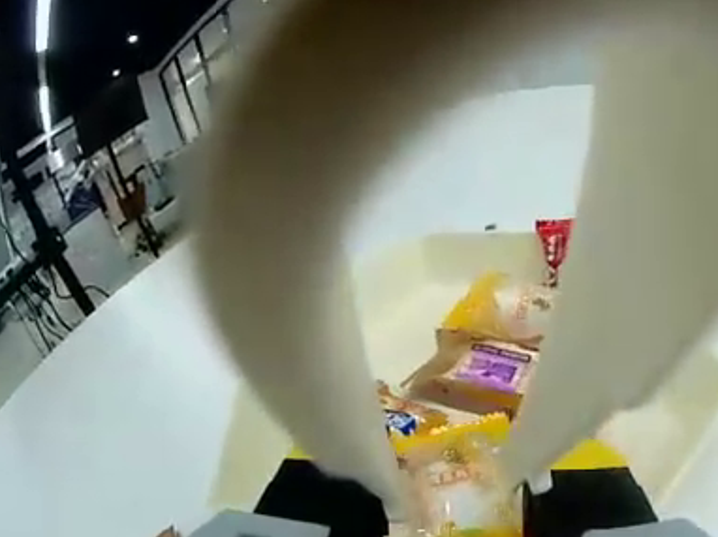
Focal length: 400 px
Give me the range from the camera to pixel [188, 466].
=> 20.8 cm
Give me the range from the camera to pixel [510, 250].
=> 22.4 cm
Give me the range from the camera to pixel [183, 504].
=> 18.4 cm
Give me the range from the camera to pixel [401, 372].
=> 20.1 cm
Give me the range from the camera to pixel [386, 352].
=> 22.0 cm
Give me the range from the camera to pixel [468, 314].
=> 20.0 cm
